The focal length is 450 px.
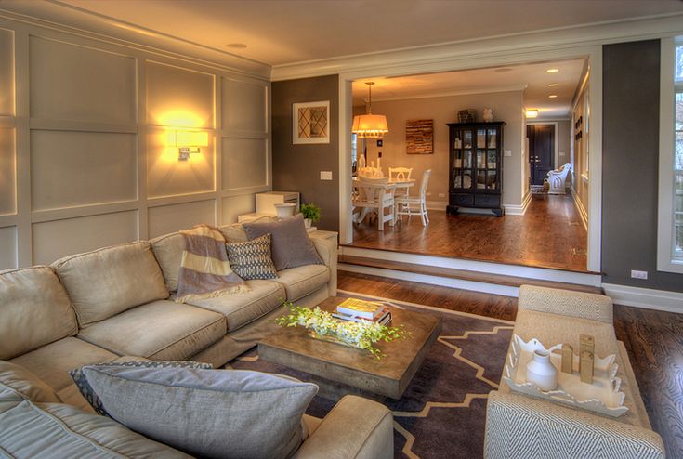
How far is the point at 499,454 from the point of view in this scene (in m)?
1.55

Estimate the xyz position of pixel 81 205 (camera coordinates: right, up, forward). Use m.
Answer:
(-2.34, 0.21, 4.01)

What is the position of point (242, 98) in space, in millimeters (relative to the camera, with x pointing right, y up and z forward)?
(-1287, 1702, 5773)

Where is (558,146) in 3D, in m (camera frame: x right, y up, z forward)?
(7.67, 2.93, 15.73)

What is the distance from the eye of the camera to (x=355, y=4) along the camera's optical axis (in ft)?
12.1

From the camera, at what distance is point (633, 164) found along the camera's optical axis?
429 cm

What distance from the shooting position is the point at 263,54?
212 inches

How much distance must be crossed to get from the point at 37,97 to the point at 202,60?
1930 millimetres

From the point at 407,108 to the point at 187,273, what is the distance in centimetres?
804

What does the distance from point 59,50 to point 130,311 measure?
2472mm

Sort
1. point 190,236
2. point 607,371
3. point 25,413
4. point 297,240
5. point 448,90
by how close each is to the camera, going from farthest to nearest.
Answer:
point 448,90 > point 297,240 > point 190,236 > point 607,371 > point 25,413

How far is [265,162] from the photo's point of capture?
630 centimetres

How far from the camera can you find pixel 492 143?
9086mm

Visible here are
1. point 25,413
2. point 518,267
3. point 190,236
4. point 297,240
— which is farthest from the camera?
point 518,267

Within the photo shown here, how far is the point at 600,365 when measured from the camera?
2.06 metres

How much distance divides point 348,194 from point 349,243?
664 mm

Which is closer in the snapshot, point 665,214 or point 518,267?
point 665,214

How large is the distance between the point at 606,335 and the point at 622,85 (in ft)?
9.69

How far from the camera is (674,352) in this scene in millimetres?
3273

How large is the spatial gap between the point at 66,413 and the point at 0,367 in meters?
0.47

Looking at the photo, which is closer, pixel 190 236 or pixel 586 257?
pixel 190 236

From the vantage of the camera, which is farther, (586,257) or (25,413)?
(586,257)

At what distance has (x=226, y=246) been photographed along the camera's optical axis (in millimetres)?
3543
